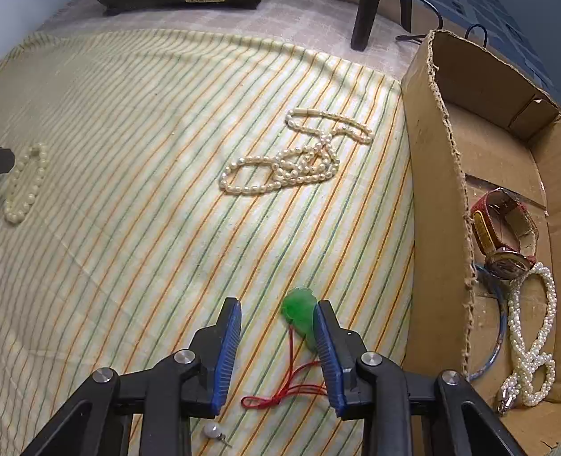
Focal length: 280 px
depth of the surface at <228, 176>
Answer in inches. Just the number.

6.1

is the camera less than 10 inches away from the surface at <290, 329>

yes

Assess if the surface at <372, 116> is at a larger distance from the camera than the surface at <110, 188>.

yes

